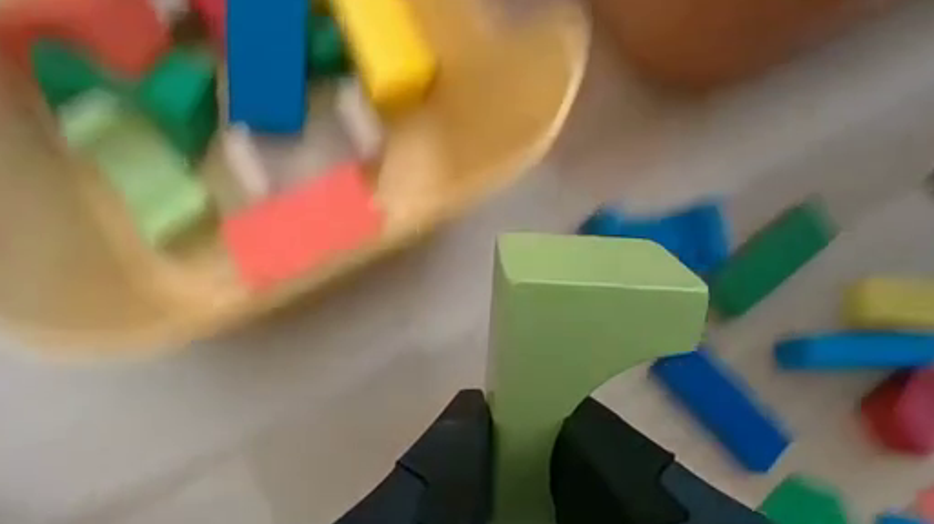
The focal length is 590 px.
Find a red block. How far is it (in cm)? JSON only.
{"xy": [909, 404], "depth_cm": 28.6}
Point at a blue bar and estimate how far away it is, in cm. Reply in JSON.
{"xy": [694, 377], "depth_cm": 27.6}
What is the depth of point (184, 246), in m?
0.249
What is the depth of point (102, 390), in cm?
24.8
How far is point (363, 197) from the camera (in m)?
0.229
